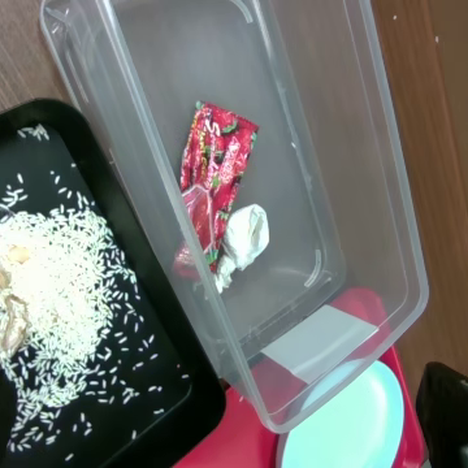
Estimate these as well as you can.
- the red printed wrapper camera range: 13 inches
